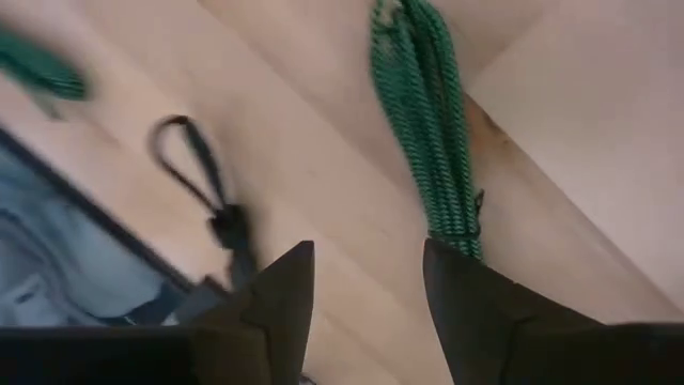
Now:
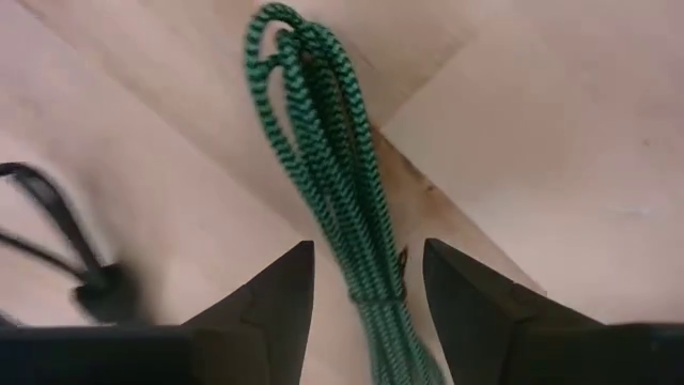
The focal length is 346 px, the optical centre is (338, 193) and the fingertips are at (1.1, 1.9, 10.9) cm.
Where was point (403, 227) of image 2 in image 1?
[480, 174]
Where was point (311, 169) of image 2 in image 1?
[413, 125]
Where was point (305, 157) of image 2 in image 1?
[409, 113]
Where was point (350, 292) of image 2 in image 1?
[430, 228]
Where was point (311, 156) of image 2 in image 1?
[414, 112]
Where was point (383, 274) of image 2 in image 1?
[461, 214]
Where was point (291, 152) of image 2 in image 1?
[399, 111]
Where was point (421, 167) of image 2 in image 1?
[499, 122]
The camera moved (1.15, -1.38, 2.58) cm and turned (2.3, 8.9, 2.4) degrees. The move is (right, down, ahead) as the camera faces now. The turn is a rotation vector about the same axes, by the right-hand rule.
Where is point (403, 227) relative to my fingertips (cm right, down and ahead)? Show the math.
In image 1: (480, 174)
Lens distortion: small
Corrected for the turn = (480, 174) rotated by (-2.3, -8.9, -2.4) degrees = (420, 184)
Parallax in y = 184 - 227 = -43 px
Pixels from centre = 184 - 193 = -9 px
Depth = (focal length * move down - pixels from centre * move ahead) / parallax = (346 * (-1.38) - (-9) * 2.58) / (-43) = (-477.48 - (-23.22)) / (-43) = -454.26 / (-43) = 10.6 cm
Right of the camera = (x - centre x) * depth / focal length = (403 - 338) * 10.6 / 346 = 2.0 cm
Down from the camera = (y - centre y) * depth / focal length = (227 - 193) * 10.6 / 346 = 1.0 cm
Offset = (right, down, depth) - fingertips = (2.0, 1.0, 10.6) - (1.1, 1.9, 10.9) = (0.9, -0.9, -0.3) cm
Would closing now pinch that exact spot? yes
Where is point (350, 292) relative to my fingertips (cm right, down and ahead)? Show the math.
In image 1: (430, 228)
Lens distortion: small
Corrected for the turn = (430, 228) rotated by (-2.3, -8.9, -2.4) degrees = (376, 238)
Parallax in y = 238 - 292 = -54 px
Pixels from centre = 238 - 193 = 45 px
Depth = (focal length * move down - pixels from centre * move ahead) / parallax = (346 * (-1.38) - 45 * 2.58) / (-54) = (-477.48 - 116.1) / (-54) = -593.58 / (-54) = 11.0 cm
Right of the camera = (x - centre x) * depth / focal length = (350 - 338) * 11.0 / 346 = 0.4 cm
Down from the camera = (y - centre y) * depth / focal length = (292 - 193) * 11.0 / 346 = 3.1 cm
Offset = (right, down, depth) - fingertips = (0.4, 3.1, 11.0) - (1.1, 1.9, 10.9) = (-0.7, 1.2, 0.1) cm
Would closing now pinch that exact spot? maybe
